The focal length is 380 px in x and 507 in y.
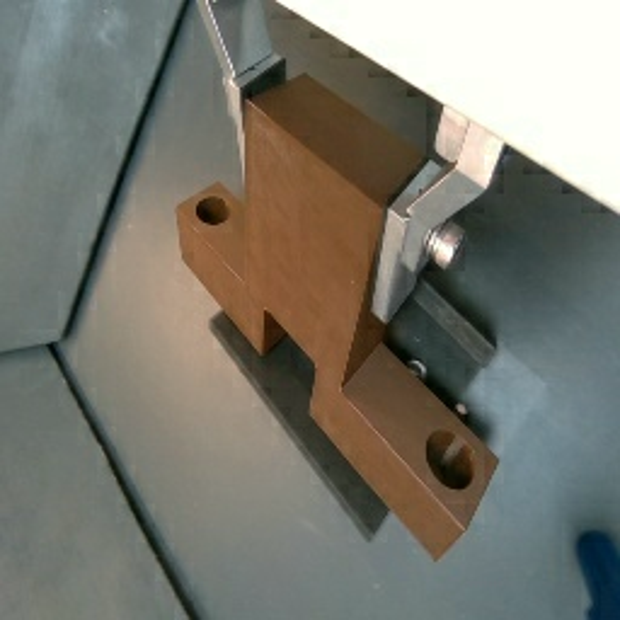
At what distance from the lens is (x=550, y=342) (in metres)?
0.170

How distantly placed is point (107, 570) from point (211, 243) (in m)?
0.204

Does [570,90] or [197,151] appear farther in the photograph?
[197,151]

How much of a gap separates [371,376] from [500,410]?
2.67 inches

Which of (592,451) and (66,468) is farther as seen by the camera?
(66,468)

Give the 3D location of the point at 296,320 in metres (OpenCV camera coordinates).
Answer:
(-0.003, 0.004, 0.162)

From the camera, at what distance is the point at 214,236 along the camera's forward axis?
19.8cm

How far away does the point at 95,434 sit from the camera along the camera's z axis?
1.043 ft

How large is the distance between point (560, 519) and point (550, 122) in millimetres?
160

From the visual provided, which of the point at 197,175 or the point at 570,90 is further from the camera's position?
the point at 197,175

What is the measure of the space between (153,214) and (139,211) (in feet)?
0.054

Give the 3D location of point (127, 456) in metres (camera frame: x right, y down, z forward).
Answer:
(-0.141, 0.088, 0.300)

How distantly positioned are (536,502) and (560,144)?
154 millimetres

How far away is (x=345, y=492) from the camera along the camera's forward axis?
0.177 m

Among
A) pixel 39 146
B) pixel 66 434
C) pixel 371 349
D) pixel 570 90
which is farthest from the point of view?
pixel 66 434

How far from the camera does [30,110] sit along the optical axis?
0.273m

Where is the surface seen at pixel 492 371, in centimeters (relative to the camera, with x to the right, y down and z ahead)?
(9.1, 2.3, 18.1)

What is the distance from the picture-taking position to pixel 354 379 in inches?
6.40

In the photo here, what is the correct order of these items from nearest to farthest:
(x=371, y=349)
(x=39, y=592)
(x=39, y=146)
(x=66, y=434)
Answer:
1. (x=371, y=349)
2. (x=39, y=592)
3. (x=39, y=146)
4. (x=66, y=434)

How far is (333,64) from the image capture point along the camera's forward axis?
220 millimetres

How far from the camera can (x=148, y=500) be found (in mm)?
289

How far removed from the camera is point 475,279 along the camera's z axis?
0.606ft

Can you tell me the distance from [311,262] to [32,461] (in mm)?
289
